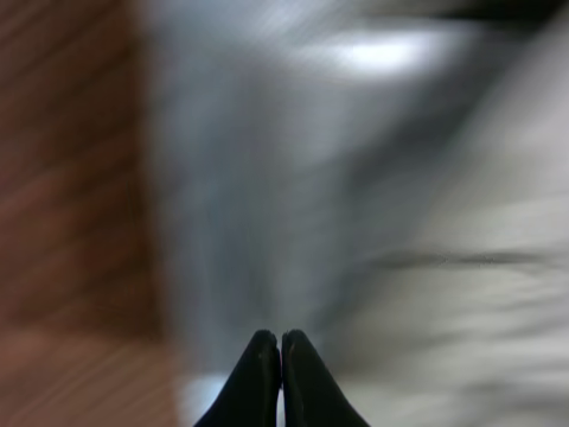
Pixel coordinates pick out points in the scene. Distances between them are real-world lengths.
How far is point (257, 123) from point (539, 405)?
0.118 meters

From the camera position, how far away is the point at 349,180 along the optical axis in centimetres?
10.2

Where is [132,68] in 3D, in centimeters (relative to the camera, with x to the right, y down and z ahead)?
(-4.1, -3.9, 10.2)

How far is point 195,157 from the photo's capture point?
0.105m

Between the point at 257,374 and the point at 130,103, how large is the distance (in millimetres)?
77

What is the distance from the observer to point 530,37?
0.324ft

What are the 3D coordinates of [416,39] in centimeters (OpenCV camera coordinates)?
(3.4, -4.5, 9.9)

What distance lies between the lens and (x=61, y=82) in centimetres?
10.3

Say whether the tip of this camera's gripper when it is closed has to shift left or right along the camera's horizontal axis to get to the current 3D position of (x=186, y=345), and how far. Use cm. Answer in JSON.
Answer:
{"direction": "left", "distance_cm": 2.7}

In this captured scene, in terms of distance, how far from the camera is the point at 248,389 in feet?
0.208

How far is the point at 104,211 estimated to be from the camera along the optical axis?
10.8 centimetres

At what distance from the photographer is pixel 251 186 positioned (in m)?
0.103

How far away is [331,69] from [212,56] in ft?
0.103

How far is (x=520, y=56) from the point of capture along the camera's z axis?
0.327ft

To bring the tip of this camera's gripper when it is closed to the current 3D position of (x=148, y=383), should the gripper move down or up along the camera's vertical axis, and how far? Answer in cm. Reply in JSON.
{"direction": "down", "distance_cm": 1.8}

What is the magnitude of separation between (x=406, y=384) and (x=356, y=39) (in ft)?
0.318

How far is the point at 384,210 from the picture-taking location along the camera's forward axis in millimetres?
103

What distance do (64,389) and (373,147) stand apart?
0.118 meters

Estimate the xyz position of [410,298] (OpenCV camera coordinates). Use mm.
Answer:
(35, 23, 107)

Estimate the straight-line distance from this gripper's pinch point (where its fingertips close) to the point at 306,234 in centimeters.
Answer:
3.1

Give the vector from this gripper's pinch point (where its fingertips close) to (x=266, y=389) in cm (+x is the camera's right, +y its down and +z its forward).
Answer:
(-0.1, -0.3, -2.9)

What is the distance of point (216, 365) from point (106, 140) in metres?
0.072
